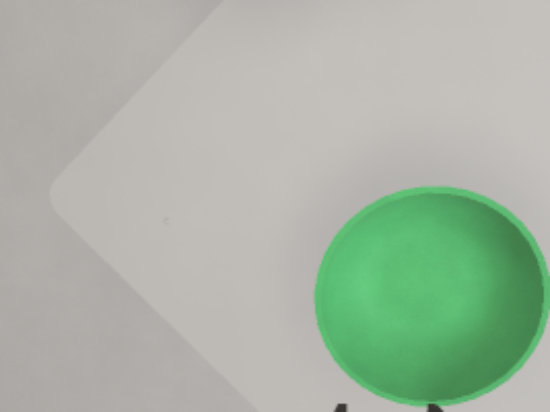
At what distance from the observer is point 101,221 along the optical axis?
0.307 m

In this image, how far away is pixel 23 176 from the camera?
0.311 metres

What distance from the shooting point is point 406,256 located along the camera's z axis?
282mm

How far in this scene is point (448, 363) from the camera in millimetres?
279

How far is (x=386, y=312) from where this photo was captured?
28.9 centimetres
